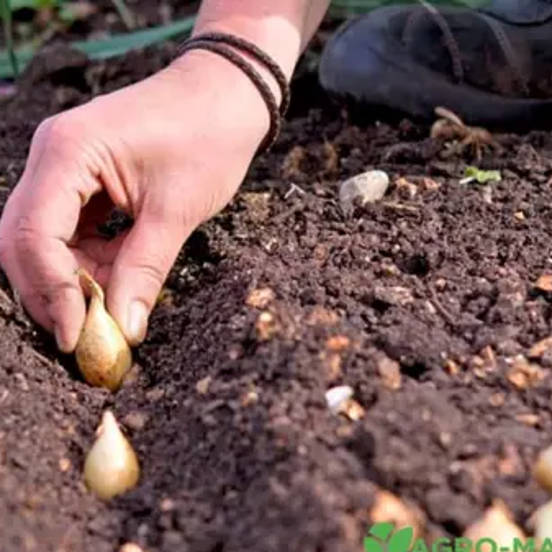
From this photo, how wide is the onion set located at column 102, row 343?
(A) 0.7 inches
(B) 1.5 inches
Answer: (A)
Let me know the length of the onion set located at column 102, row 343.
(A) 0.8 inches
(B) 1.7 inches
Answer: (B)
How far into the scene is the braided bracelet located at column 249, row 71, counting from the camera?
(A) 27.6 inches
(B) 55.5 inches
Answer: (A)
What distance is the onion set located at column 102, row 343 from the camera at?
(A) 25.7 inches
(B) 37.0 inches
Answer: (A)
